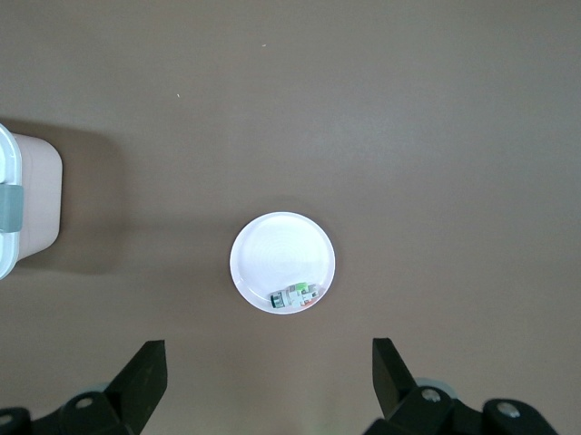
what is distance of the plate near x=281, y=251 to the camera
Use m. That's 0.628 m.
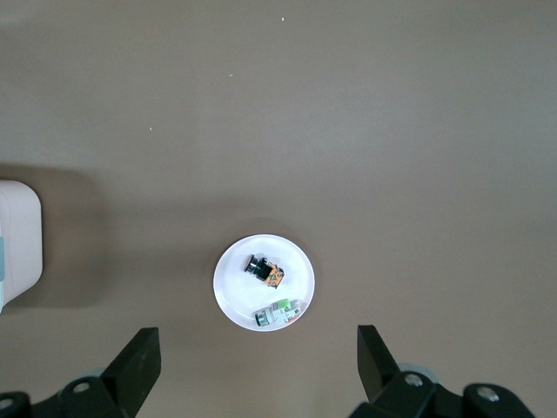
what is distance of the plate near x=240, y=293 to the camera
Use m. That's 0.629 m.
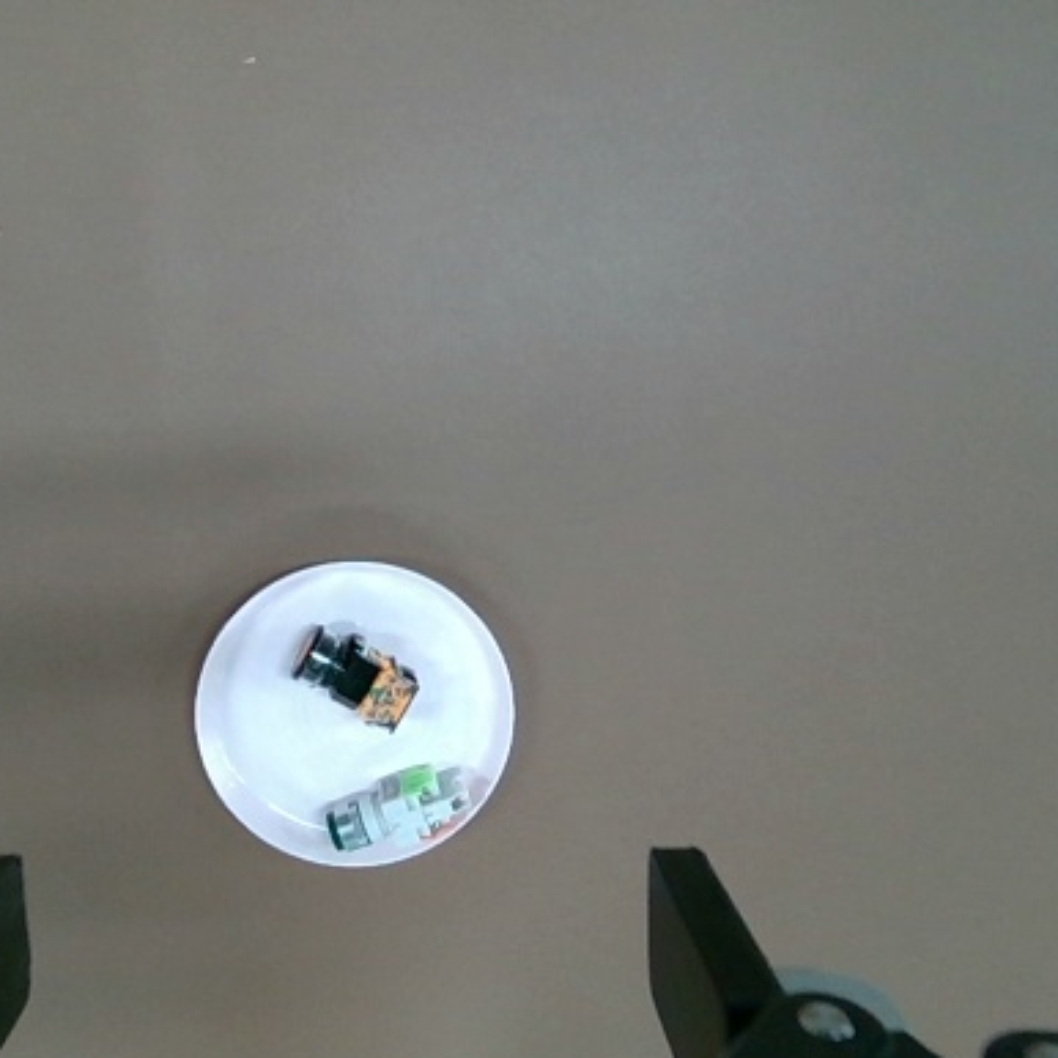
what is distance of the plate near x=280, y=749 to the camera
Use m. That's 0.629 m.
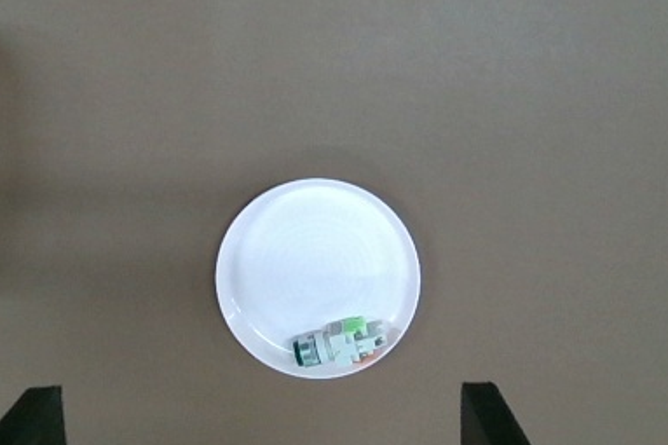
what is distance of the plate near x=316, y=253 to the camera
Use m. That's 0.621 m.
